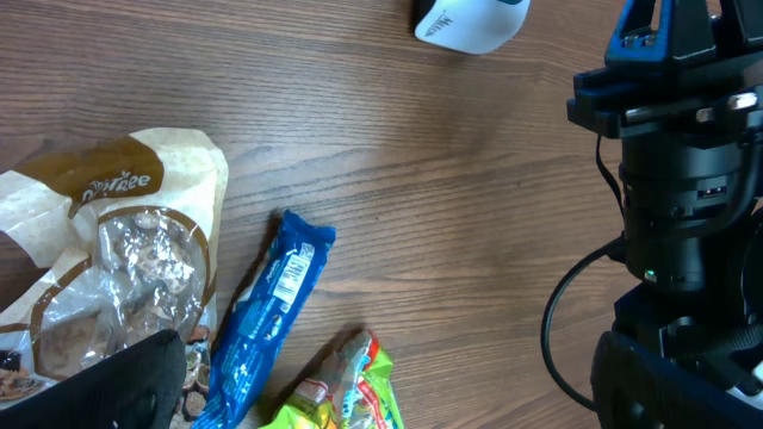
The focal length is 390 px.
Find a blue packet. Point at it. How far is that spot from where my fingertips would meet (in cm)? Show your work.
Where the fingertips would meet: pixel (379, 352), depth ≈ 9.5 cm
Blue packet: pixel (268, 304), depth ≈ 29.3 cm
Forward = object depth − fingertip depth = 29.3 − 9.5 = 19.8 cm
Right of the fingertips ≈ -8.6 cm
Down from the fingertips ≈ 3.3 cm
Distance = √(forward² + right² + down²) = √(19.8² + (-8.6)² + 3.3²) = 21.8 cm
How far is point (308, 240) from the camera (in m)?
0.299
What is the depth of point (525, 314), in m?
0.442
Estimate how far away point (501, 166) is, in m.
0.416
